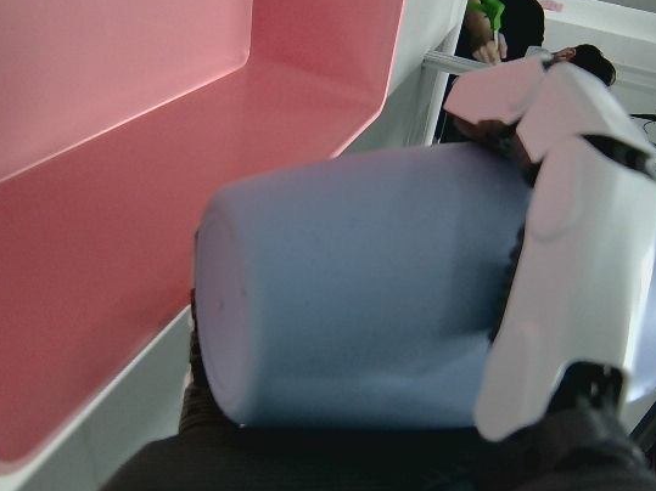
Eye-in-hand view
**Estimate, in the real 3D scene, the distance from the cup at x=360, y=282 to the spot at pixel x=543, y=332.
a: 6.5 cm
b: 2.5 cm
c: 10.4 cm
d: 4.0 cm**
d: 4.0 cm

**Which sits in front relative to the camera, the spot at pixel x=157, y=484 or the cup at x=360, y=282?
a: the cup at x=360, y=282
b: the spot at pixel x=157, y=484**
b: the spot at pixel x=157, y=484

**So how far away from us is the spot at pixel x=448, y=481 in this picture?
a: 17.4 cm
b: 9.5 cm**
b: 9.5 cm

**Depth estimate for the spot at pixel x=396, y=460, please.
a: 10.8 cm
b: 3.3 cm
c: 5.9 cm
d: 19.4 cm**
a: 10.8 cm

